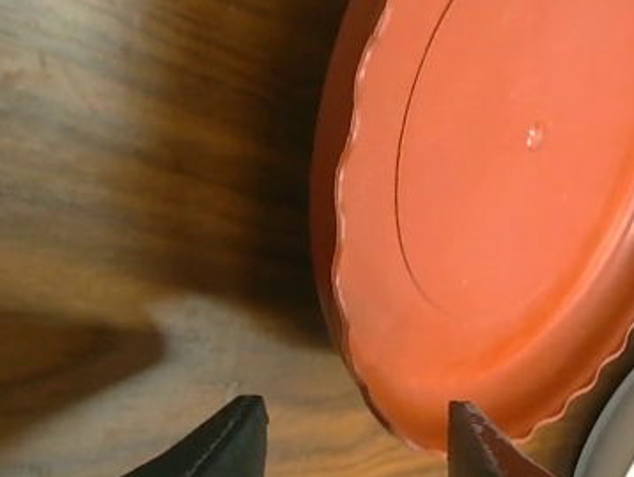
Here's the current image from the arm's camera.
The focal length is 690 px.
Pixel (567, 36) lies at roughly 18.1cm from the camera.
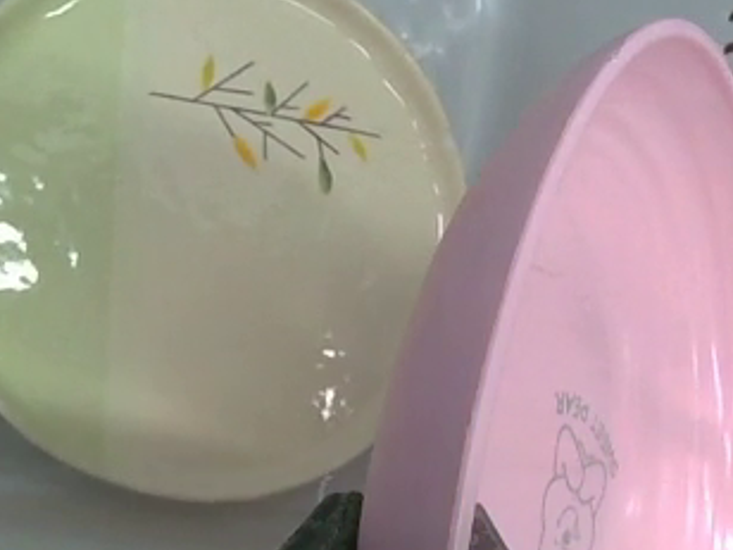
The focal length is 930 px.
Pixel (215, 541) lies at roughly 36.3cm from the camera.
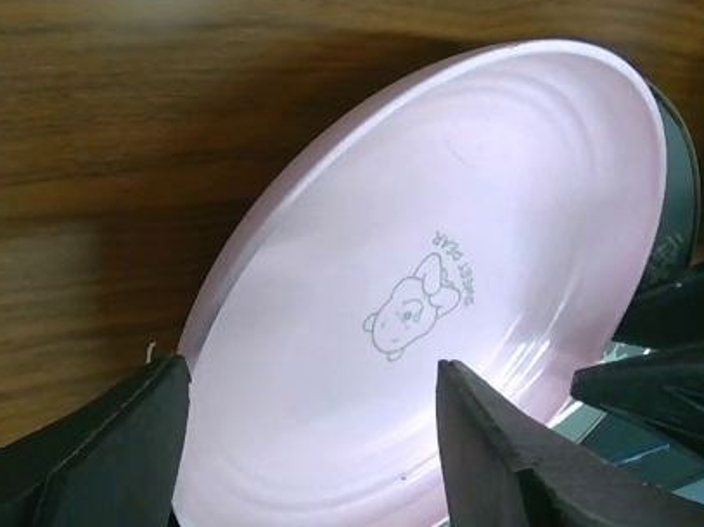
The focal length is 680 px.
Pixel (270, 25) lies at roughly 18.3cm from the camera.
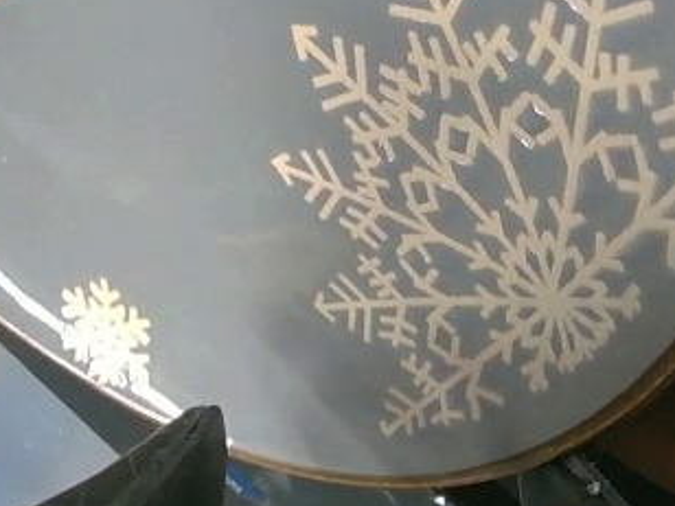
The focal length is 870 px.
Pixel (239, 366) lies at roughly 16.6cm from the camera.
